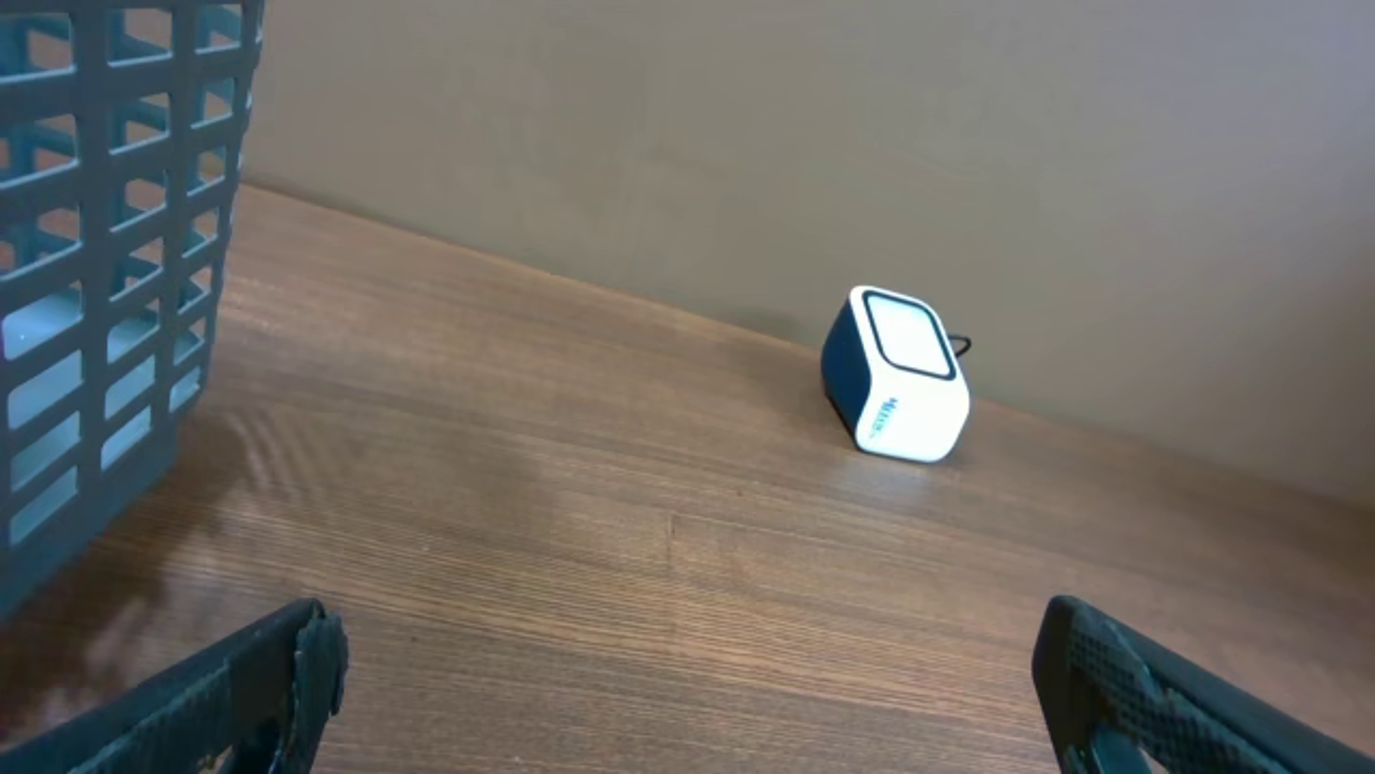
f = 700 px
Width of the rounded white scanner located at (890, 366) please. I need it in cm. 11.6
